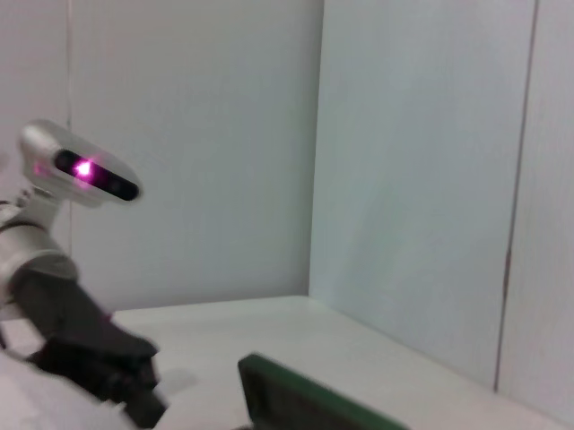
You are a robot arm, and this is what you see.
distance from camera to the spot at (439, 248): 0.627 meters
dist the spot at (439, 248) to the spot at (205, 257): 0.360 meters
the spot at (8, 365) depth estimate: 0.577 meters
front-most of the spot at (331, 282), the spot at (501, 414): the spot at (501, 414)
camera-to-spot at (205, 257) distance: 0.824 meters
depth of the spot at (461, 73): 0.590 meters
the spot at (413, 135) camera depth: 0.655 meters
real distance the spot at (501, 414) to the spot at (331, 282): 0.348 meters
